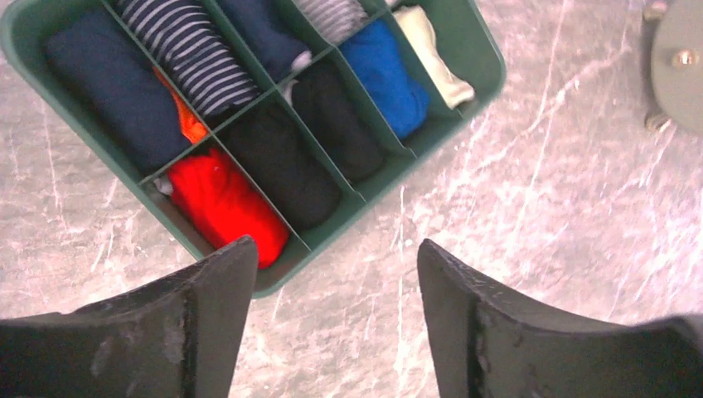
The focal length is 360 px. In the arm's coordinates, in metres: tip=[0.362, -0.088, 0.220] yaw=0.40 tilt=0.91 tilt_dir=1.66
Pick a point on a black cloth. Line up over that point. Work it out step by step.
Black cloth: pixel (323, 105)
Spot straight below the gripper: (274, 216)
Gap right in the image ≈ 0.036 m
Gap up in the image ≈ 0.089 m
Image right, in the arm's axes = (cos(yaw), sin(yaw)) = (cos(0.40), sin(0.40)) = (0.921, 0.389)
Image up, in the arm's axes = (-sin(yaw), cos(yaw)) = (-0.389, 0.921)
Move = gap right × image right + gap up × image up = 0.036 × (0.921, 0.389) + 0.089 × (-0.389, 0.921) = (-0.001, 0.096) m
Target = tip + move = (0.362, -0.088) + (-0.001, 0.096) = (0.361, 0.008) m
Distance to move = √((-0.001)² + 0.096²) = 0.096 m
Lined up to begin with (within 0.02 m)? 0.096 ≥ 0.02, so no
